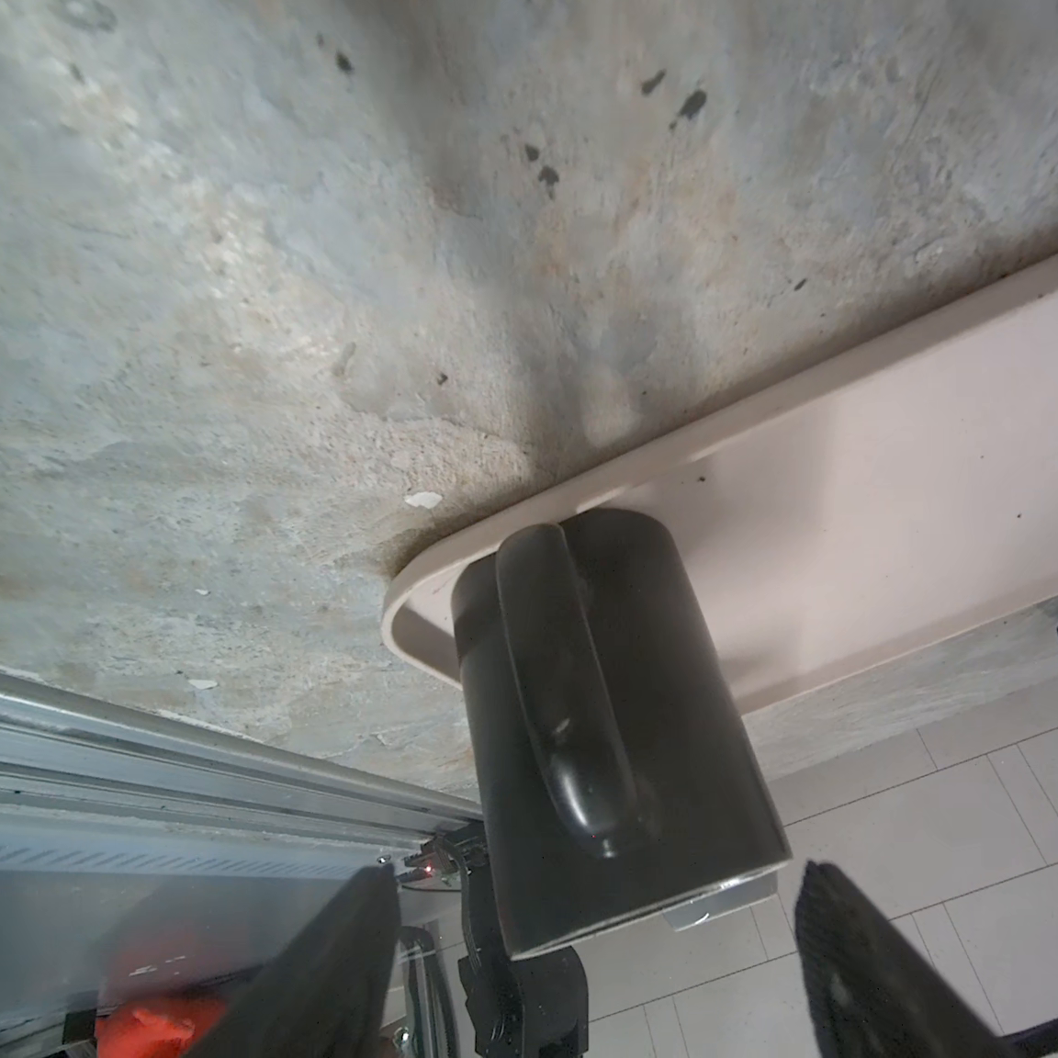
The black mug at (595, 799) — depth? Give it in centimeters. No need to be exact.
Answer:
Around 11 centimeters.
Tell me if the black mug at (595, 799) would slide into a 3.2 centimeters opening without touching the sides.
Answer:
No
